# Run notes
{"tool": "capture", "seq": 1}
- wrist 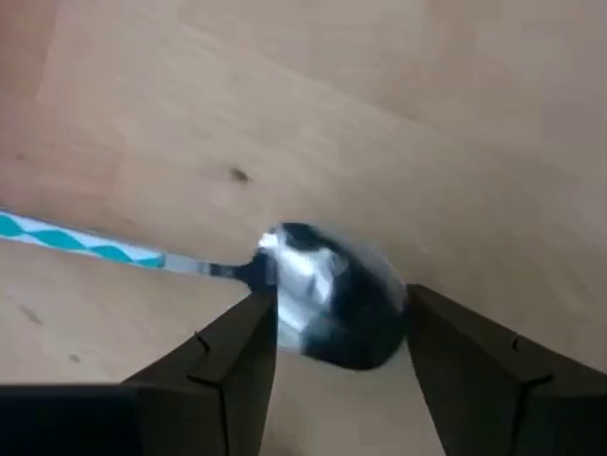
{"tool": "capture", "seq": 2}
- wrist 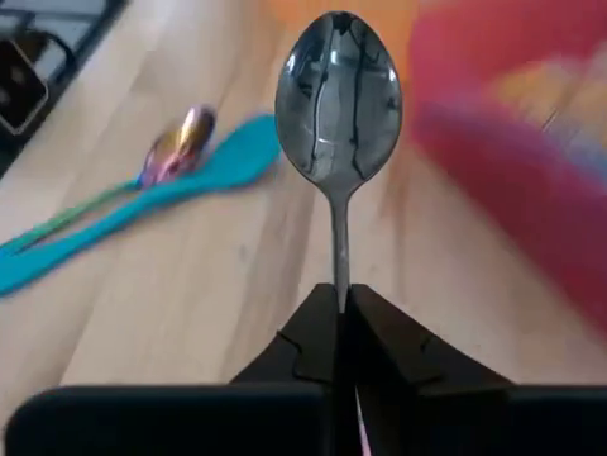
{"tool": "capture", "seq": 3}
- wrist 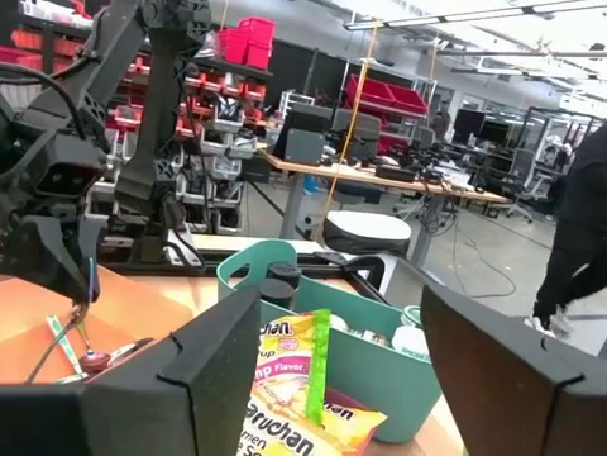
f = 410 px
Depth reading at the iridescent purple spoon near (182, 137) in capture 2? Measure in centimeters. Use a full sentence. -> The iridescent purple spoon near (182, 137) in capture 2 appears at a camera distance of 23.1 cm.
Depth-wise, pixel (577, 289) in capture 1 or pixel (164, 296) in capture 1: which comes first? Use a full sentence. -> In the comparison between pixel (577, 289) in capture 1 and pixel (164, 296) in capture 1, the closer to the camera is pixel (577, 289) in capture 1.
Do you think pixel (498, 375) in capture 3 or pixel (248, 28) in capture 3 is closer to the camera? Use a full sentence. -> Between pixel (498, 375) in capture 3 and pixel (248, 28) in capture 3, the one closer to the camera is pixel (498, 375) in capture 3.
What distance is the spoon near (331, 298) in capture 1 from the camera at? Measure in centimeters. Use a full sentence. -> The spoon near (331, 298) in capture 1 has a depth from the camera of 10.4 cm.
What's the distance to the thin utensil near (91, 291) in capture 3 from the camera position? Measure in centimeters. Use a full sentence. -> The thin utensil near (91, 291) in capture 3 is at a depth of 34.2 cm.
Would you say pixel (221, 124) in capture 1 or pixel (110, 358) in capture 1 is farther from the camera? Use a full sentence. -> Depth comparison of pixel (221, 124) in capture 1 and pixel (110, 358) in capture 1: the farther is pixel (110, 358) in capture 1.
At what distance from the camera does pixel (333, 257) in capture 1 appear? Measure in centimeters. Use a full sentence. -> The distance from the camera to pixel (333, 257) in capture 1 is 10.4 cm.
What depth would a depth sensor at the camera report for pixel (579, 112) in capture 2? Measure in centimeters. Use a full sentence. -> The distance between the lens and pixel (579, 112) in capture 2 is 15.6 cm.
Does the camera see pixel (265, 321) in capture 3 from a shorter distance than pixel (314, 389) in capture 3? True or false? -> false
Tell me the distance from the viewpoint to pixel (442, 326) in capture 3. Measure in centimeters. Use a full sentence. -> The distance from the camera to pixel (442, 326) in capture 3 comes out to 9.3 cm.
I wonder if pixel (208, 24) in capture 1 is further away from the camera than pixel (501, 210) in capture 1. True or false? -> true
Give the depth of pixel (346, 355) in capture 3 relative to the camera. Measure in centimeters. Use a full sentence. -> The photo places pixel (346, 355) in capture 3 at a depth of 38.9 cm.
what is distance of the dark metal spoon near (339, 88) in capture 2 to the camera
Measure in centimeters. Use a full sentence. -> The z-distance from the camera to the dark metal spoon near (339, 88) in capture 2 is 10.0 cm.
